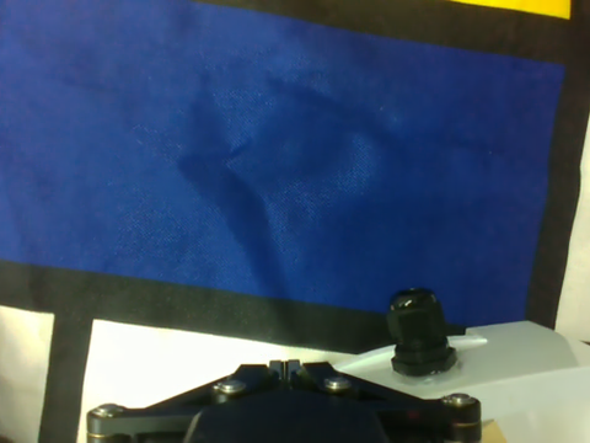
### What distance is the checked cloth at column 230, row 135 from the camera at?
31.2 centimetres.

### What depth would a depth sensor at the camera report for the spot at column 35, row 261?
30.8 centimetres.

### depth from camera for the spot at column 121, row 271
31.2 centimetres.

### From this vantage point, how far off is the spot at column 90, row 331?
31.2 centimetres.

